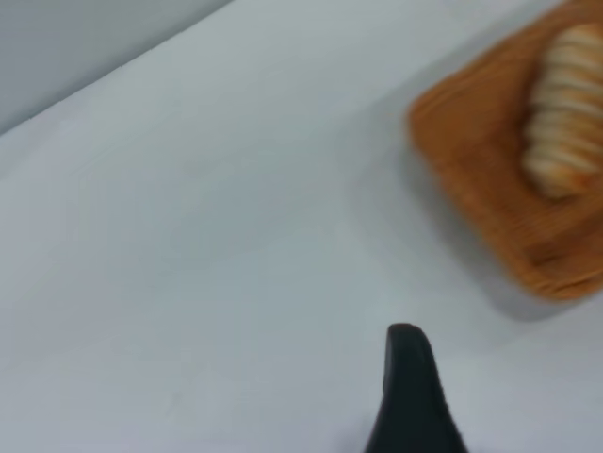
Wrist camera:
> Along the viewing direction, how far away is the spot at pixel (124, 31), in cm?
62.4cm.
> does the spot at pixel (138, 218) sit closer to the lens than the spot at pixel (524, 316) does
No.
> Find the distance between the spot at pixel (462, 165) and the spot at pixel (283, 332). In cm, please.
22.8cm.
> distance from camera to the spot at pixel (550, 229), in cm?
51.0cm.
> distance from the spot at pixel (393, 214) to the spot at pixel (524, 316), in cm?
14.6cm.
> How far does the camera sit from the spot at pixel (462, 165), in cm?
54.0cm.
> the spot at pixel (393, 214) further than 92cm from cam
No.
